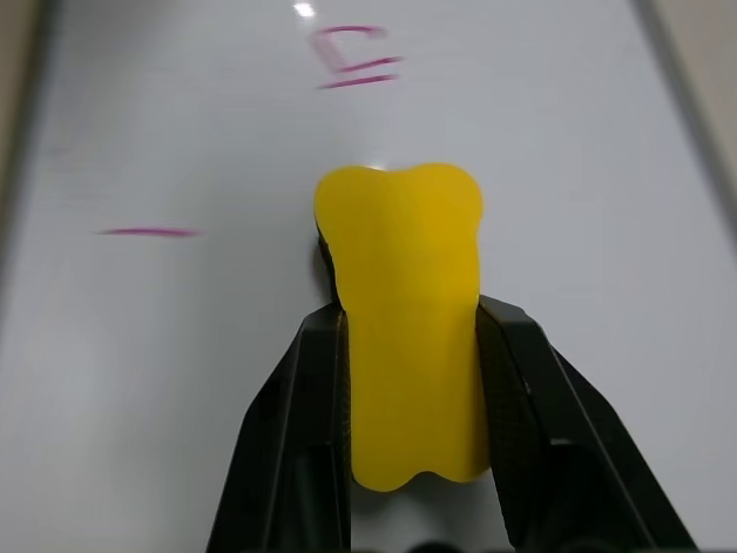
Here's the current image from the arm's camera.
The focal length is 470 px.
Operator: Kindly provide the distance between the yellow eraser @ (405, 310) and pixel (164, 254).
Robot: Around 2.4 in
Operator: Straight-line distance, pixel (357, 177) to pixel (374, 452)?
Robot: Around 2.2 in
Operator: How far is pixel (358, 415) located from pixel (83, 247)?
Robot: Around 3.0 in
Operator: what is distance between pixel (161, 224) and pixel (363, 164)
Robot: Around 2.1 in
Operator: Is pixel (83, 247) nearer to the camera than pixel (374, 452), or the other way round?
Robot: Pixel (374, 452)
